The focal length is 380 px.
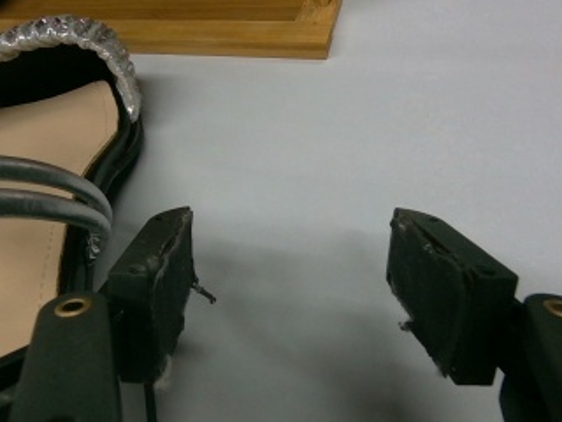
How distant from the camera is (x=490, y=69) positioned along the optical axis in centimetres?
18.4

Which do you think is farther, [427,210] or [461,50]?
[461,50]

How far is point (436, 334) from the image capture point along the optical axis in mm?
81

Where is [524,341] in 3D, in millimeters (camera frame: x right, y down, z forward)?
(40, 22, 65)

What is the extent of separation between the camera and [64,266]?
0.302 ft

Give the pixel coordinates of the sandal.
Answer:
(18, 218)

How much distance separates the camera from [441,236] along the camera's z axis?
8.5 cm

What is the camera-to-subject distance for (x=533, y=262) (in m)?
0.13

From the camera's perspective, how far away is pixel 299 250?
14.0cm

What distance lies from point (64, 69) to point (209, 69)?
0.07 metres

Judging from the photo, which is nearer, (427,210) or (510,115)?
(427,210)

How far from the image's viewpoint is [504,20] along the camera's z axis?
0.20 meters

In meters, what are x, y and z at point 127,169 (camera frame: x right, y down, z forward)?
(-0.070, -0.019, 0.171)

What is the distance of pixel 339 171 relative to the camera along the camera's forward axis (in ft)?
0.52

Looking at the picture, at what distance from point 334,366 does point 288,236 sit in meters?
0.05

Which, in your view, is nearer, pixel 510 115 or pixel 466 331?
pixel 466 331

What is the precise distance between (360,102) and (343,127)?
0.02 meters

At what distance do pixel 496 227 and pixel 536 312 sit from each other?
0.259 ft
